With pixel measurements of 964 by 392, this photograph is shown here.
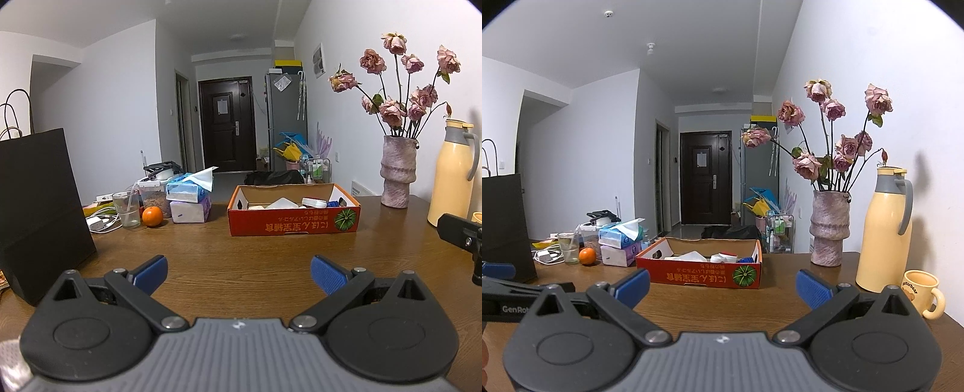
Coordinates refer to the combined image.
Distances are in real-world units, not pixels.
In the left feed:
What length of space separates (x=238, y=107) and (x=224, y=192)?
212.5cm

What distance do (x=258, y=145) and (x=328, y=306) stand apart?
4.915 m

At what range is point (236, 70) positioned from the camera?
427.4 centimetres

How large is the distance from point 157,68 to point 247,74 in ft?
7.839

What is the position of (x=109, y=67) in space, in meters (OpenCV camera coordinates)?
(-1.856, -1.903, 2.380)

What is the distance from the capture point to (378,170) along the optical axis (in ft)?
3.889

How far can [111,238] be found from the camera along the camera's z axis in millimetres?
566

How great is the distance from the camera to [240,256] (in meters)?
0.468

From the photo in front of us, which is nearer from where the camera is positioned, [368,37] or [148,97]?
[368,37]

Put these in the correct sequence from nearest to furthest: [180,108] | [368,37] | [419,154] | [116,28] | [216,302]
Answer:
[216,302] → [419,154] → [368,37] → [116,28] → [180,108]

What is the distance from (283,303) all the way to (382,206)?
22.02 inches

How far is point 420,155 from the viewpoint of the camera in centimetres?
75.9

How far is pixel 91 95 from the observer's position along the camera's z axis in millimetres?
2506

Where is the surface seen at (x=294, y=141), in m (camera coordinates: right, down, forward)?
(0.616, -0.680, 2.451)

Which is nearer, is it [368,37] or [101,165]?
[368,37]

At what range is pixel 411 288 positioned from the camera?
7.6 cm

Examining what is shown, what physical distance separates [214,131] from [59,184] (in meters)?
4.603

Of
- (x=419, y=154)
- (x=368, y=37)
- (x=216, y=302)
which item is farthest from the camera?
(x=368, y=37)

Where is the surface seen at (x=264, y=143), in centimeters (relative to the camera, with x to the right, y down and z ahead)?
(52.4, -125.7, 478.2)

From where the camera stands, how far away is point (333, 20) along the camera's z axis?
137.3 cm

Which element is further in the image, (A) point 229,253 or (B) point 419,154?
(B) point 419,154

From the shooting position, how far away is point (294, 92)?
286.7 cm

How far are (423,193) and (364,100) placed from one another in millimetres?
516
